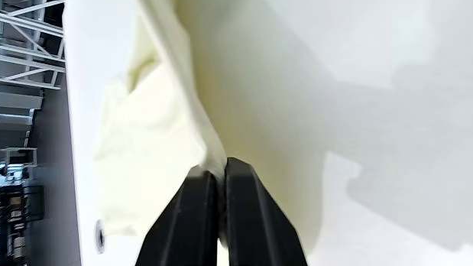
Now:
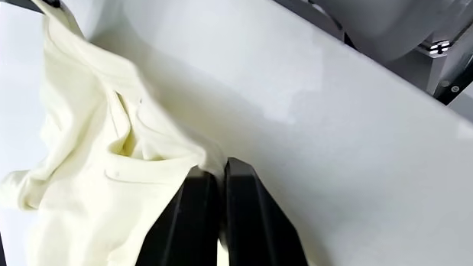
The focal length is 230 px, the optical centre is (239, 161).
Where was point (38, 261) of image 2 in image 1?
[133, 97]
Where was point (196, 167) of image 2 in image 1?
on the gripper
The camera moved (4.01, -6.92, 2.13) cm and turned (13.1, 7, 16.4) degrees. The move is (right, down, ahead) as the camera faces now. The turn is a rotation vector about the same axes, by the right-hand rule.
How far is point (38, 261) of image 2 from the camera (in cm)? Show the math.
Same point in image 1: (133, 97)
Lens distortion: small
Without the rotation = (133, 97) rotated by (-13.1, -7, -16.4) degrees = (93, 186)
Parallax in y = 186 - 261 = -75 px
Pixels from centre = 186 - 161 = 25 px
Depth = (focal length × move down - pixels from centre × move ahead) / parallax = (230 × (-6.92) - 25 × 2.13) / (-75) = (-1591.6 - 53.25) / (-75) = -1644.85 / (-75) = 21.9 cm
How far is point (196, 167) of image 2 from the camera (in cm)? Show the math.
Same point in image 1: it moves with the camera, so can't triangulate
Depth ≈ 9.3 cm
